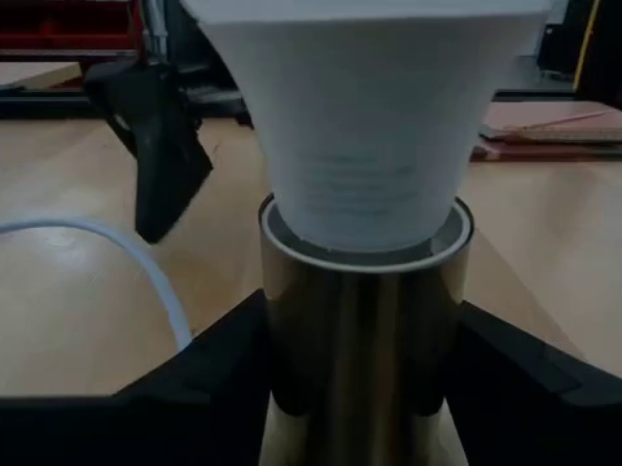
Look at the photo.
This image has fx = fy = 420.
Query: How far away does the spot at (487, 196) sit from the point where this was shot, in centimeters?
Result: 27.4 centimeters
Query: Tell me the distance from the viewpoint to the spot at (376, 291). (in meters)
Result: 0.065 meters
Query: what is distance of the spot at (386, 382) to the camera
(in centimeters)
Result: 7.5 centimeters
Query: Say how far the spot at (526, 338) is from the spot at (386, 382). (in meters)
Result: 0.027 meters
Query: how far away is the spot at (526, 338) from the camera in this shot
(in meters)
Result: 0.076 meters
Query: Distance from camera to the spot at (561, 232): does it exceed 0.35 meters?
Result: no
